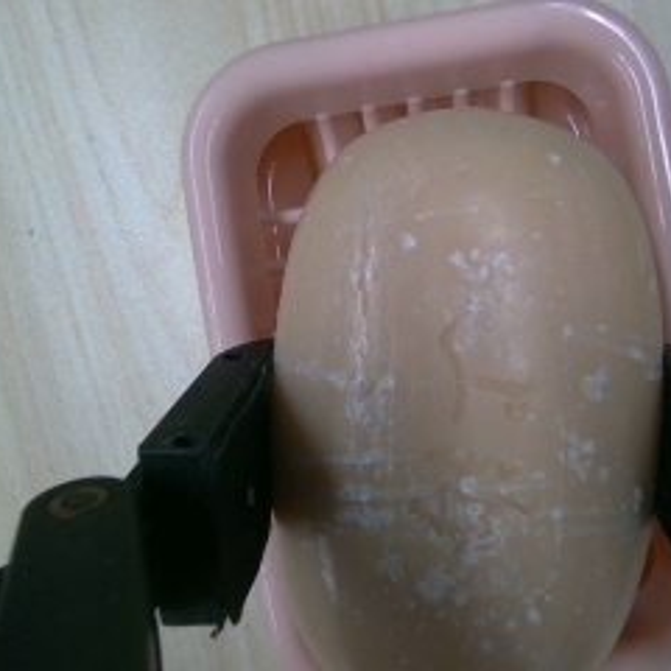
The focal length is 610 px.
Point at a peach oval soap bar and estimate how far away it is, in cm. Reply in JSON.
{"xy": [471, 322], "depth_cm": 7.2}
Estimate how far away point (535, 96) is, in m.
0.11
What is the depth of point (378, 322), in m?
0.07
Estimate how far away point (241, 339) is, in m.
0.11
